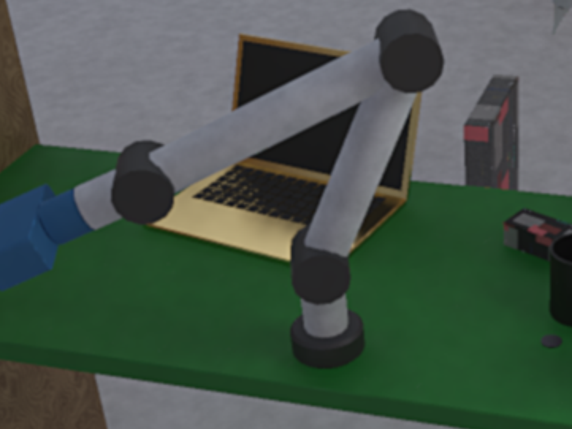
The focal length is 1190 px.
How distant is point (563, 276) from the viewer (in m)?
1.369

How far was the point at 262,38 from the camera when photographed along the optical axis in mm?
1794

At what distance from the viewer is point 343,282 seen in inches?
52.29

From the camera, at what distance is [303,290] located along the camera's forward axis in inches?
52.44

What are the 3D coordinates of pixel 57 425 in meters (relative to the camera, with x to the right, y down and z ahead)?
(-0.396, 0.369, 2.143)

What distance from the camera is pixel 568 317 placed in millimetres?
1392

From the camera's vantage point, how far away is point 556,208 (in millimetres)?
1646

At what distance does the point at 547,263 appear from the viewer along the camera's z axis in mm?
1524

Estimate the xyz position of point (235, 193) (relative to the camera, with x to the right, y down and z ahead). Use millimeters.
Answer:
(-73, -30, 1752)

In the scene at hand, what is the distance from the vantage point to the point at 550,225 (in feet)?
5.037

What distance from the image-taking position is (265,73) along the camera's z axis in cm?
179.8
